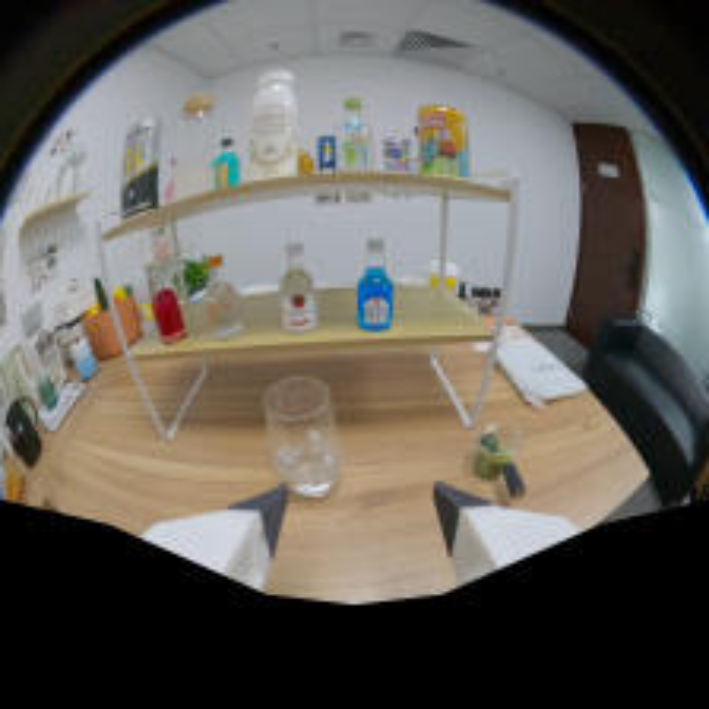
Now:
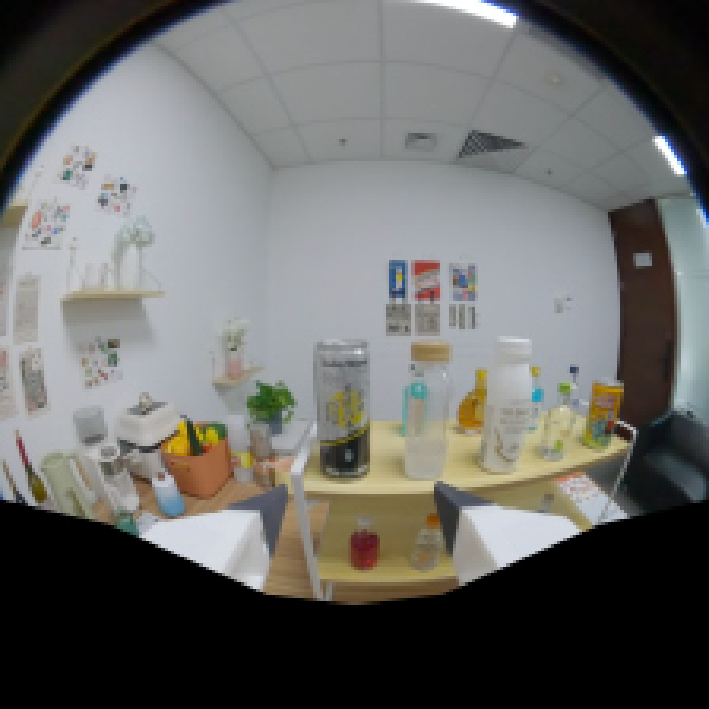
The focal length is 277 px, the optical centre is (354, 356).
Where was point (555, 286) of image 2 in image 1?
[502, 168]
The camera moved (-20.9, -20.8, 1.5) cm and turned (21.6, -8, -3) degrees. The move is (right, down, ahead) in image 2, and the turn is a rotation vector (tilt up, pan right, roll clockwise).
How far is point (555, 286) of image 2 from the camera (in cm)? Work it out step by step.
Match in image 1: (502, 168)
Lens distortion: too large to triangulate
Estimated depth ≈ 189.1 cm
